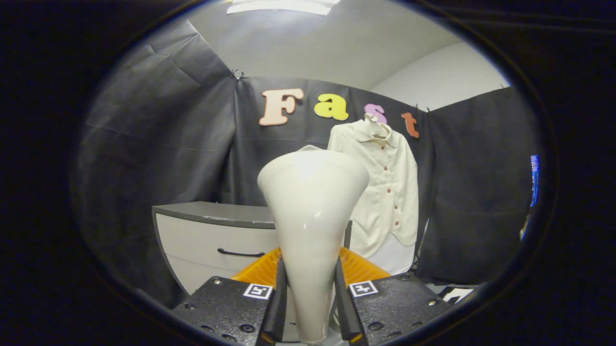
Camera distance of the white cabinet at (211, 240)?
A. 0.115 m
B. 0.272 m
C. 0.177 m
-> B
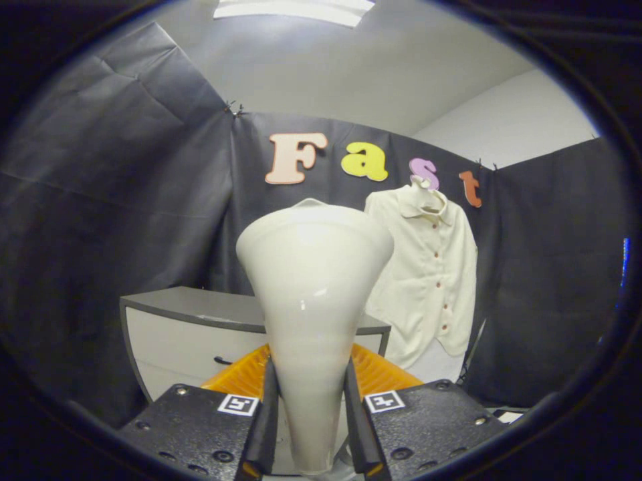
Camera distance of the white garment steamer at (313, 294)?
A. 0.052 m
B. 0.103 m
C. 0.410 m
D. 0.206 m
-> B
